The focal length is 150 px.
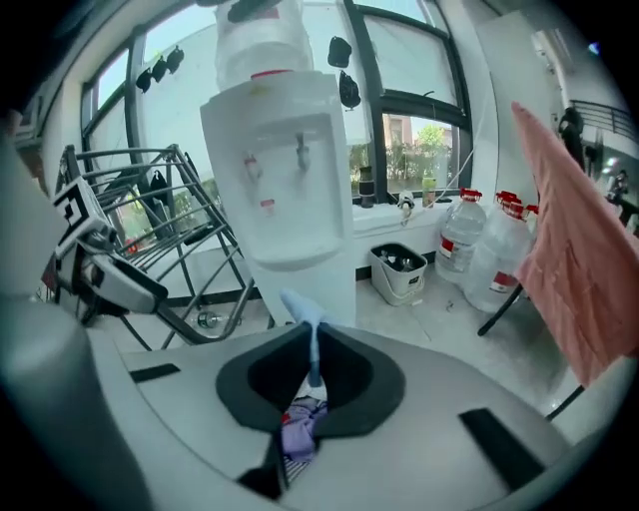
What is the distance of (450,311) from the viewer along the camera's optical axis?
0.56 metres

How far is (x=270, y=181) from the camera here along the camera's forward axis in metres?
0.32

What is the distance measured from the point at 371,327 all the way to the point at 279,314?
0.41m

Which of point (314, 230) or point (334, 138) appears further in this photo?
point (314, 230)

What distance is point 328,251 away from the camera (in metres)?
0.37

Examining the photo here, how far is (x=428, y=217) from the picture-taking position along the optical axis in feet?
2.45

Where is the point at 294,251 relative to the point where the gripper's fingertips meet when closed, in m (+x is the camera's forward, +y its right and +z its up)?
(0.268, -0.052, 0.054)

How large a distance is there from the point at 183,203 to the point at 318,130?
1.20 m

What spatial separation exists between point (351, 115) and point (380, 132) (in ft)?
0.70

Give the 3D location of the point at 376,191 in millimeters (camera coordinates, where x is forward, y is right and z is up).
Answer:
(903, 386, 391)

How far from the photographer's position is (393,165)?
0.93 metres

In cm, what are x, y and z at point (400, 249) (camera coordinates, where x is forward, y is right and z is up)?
(75.7, 45.2, 1.2)

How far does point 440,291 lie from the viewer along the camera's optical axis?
2.235ft

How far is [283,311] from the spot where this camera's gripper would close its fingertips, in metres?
0.42

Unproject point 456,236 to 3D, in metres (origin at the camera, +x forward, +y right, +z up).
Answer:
(0.618, 0.725, 0.080)

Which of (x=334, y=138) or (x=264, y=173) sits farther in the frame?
(x=264, y=173)

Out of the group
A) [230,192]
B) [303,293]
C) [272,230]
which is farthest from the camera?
[303,293]

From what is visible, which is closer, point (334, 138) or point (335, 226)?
point (334, 138)

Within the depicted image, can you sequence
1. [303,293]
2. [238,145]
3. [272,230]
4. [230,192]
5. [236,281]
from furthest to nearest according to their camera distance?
[236,281] > [303,293] > [272,230] > [230,192] > [238,145]

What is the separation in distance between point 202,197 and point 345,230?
582mm

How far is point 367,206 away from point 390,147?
0.49 m

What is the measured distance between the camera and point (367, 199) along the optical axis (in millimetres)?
871

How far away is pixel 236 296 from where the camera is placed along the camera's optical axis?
33.85 inches

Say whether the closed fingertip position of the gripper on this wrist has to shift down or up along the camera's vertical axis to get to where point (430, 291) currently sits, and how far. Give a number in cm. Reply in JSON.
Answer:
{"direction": "down", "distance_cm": 17.1}

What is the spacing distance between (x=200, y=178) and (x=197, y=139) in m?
0.27

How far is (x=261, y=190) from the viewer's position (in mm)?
325

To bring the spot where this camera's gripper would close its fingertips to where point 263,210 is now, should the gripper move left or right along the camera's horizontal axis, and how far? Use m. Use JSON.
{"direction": "left", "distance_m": 0.125}
